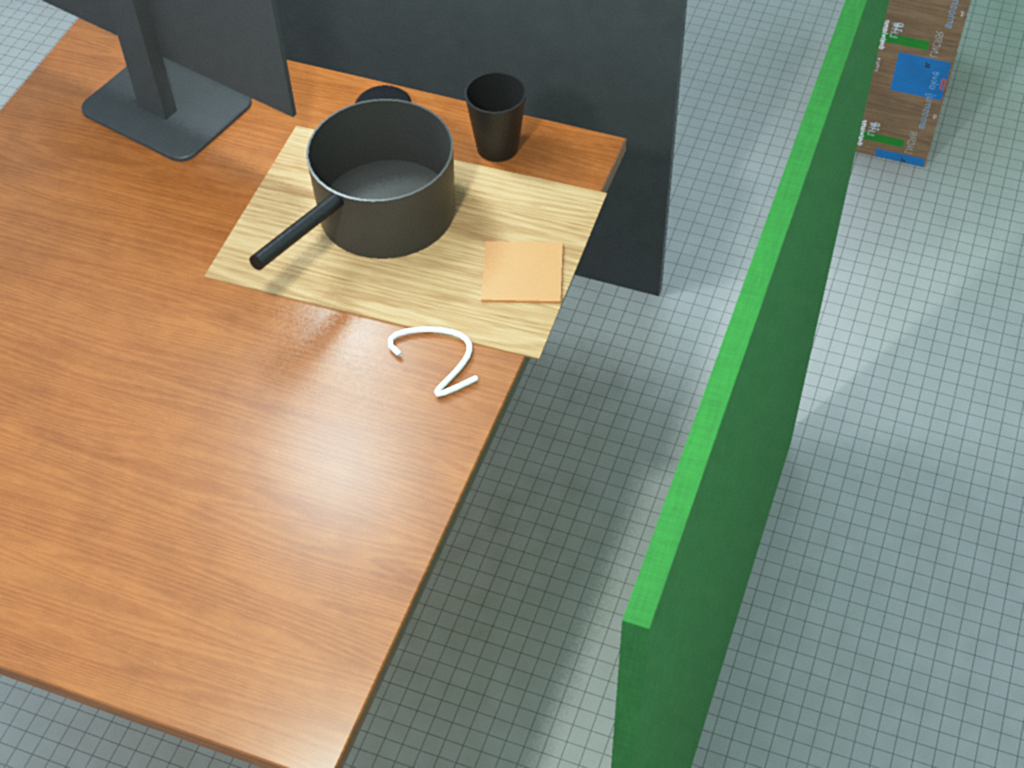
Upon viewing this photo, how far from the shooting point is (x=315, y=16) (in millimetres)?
2544

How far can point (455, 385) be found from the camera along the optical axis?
186.1cm

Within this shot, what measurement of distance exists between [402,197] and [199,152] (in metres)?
0.401

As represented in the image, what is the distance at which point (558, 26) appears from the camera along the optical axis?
2368 mm

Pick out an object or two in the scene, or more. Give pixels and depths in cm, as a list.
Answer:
- cup [496,114]: 203.1 cm

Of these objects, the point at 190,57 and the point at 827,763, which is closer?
the point at 190,57

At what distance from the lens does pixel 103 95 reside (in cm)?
221.5

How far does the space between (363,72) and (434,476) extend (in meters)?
1.074

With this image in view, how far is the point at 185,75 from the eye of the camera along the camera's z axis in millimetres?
2239

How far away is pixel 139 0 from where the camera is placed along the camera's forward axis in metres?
2.016

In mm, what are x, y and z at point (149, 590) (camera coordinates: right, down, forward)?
(-423, 241, 1698)

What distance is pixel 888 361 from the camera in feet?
8.793

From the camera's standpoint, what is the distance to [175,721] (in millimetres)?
1597

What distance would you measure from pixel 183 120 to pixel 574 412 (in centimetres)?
87.4

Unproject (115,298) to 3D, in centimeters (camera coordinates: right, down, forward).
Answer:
(-53.8, -11.6, 197.7)

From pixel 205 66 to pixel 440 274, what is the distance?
45.8 cm

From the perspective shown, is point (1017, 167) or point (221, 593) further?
point (1017, 167)

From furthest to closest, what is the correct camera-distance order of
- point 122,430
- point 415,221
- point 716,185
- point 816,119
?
point 716,185 → point 415,221 → point 122,430 → point 816,119
